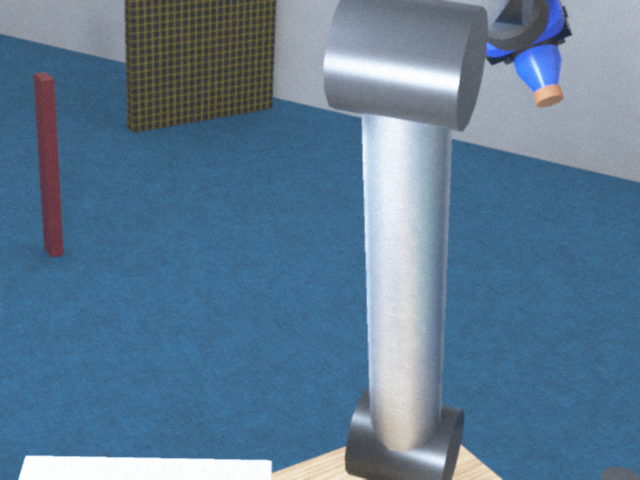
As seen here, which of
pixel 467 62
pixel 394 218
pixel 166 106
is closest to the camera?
pixel 467 62

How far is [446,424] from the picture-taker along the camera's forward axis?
0.975 m

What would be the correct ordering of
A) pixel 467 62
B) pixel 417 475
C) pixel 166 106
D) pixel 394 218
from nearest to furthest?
pixel 467 62
pixel 394 218
pixel 417 475
pixel 166 106

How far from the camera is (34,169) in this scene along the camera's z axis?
10.955 feet

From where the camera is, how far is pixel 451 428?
3.189ft

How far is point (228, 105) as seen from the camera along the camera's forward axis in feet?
12.402

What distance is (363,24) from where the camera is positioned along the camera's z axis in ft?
2.323

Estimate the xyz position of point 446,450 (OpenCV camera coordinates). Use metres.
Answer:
(0.106, 0.176, 0.963)

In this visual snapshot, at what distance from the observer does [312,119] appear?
12.530 ft

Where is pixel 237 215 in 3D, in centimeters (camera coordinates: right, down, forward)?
(-22.5, -6.7, 314.2)

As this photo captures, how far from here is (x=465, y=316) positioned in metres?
2.724

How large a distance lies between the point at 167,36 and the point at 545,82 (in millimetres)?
2462

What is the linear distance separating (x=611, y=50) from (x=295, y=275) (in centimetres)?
123.8

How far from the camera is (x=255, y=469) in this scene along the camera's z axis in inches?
31.36

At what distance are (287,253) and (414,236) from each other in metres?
2.162

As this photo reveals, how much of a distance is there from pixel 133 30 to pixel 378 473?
8.843ft

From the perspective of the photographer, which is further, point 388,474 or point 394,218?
point 388,474

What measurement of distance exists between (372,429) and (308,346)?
1590 millimetres

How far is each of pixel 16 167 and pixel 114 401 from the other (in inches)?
48.38

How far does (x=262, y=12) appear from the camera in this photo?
3.705m

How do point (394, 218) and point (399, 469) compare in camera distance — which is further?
point (399, 469)

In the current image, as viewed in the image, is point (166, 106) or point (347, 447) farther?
point (166, 106)

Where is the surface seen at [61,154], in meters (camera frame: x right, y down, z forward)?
(-0.773, -0.256, 3.447)
